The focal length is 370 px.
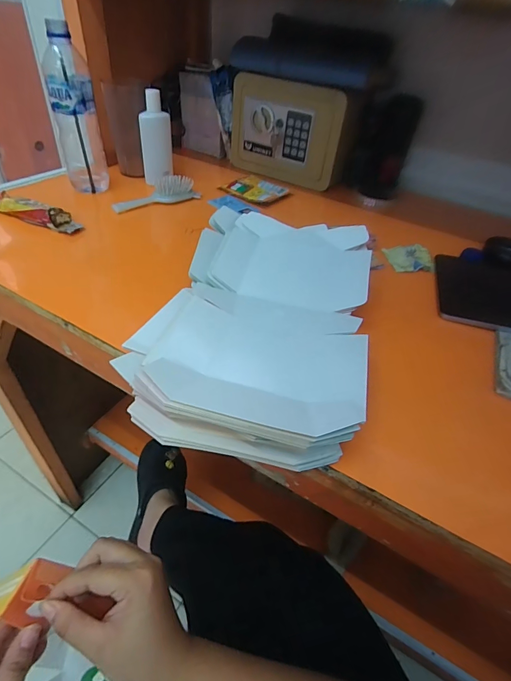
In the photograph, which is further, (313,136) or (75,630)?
(313,136)

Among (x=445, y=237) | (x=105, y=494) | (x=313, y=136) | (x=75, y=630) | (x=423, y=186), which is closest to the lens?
(x=75, y=630)

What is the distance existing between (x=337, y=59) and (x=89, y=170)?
45.1 cm

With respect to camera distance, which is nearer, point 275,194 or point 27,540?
point 275,194

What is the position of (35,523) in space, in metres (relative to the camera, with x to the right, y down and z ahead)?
(-0.609, 0.508, 1.012)

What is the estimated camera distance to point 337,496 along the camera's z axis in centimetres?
30.9

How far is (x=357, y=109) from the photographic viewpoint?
0.673 meters

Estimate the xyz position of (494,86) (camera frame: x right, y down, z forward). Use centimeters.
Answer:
(47.0, -49.9, 71.9)

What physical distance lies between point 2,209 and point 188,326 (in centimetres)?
39.5

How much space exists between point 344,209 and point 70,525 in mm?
1075

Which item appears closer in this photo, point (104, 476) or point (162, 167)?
point (162, 167)

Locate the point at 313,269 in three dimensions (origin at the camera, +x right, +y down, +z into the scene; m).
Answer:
(0.071, -0.086, 0.445)

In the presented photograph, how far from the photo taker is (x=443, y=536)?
0.267 meters

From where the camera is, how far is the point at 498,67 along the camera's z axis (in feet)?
2.295

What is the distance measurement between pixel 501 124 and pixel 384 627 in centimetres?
104.2

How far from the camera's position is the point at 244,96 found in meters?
0.698

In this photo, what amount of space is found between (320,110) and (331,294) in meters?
0.428

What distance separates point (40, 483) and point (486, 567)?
46.39 inches

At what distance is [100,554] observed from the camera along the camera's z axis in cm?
28.8

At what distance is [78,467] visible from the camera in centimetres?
108.5

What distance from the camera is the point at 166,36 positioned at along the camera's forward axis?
73.5 cm

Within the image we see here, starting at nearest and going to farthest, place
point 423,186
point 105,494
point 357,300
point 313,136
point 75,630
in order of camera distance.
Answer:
point 75,630
point 357,300
point 313,136
point 423,186
point 105,494

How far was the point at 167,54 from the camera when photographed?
0.761 metres
